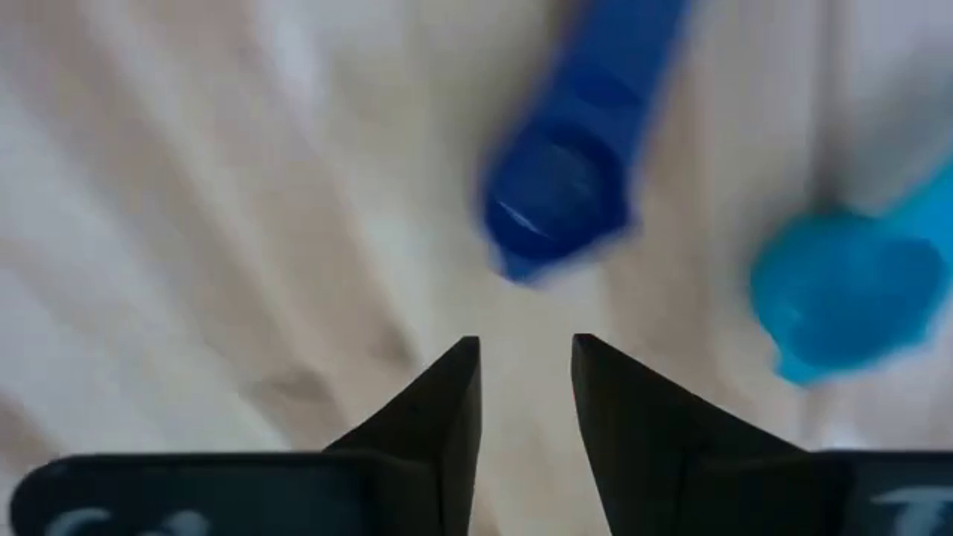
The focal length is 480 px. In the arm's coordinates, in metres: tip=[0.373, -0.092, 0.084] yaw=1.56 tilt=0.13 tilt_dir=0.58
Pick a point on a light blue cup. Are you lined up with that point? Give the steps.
Light blue cup: at (852, 268)
Where the gripper would land: (497, 245)
Gap right in the image: about 0.136 m
Gap up in the image: about -0.014 m
Image right, in the arm's axes = (cos(yaw), sin(yaw)) = (cos(1.56), sin(1.56)) = (0.011, 1.000)
Image up, in the arm's axes = (-sin(yaw), cos(yaw)) = (-1.000, 0.011)
Move = gap right * image right + gap up * image up = 0.136 * (0.011, 1.000) + (-0.014) * (-1.000, 0.011) = (0.015, 0.136) m
Target = tip + move = (0.373, -0.092) + (0.015, 0.136) = (0.388, 0.044) m
Length of the move = sqrt(0.015^2 + 0.136^2) = 0.137 m
Lined up (within 0.02 m)? 0.137 >= 0.02, so no
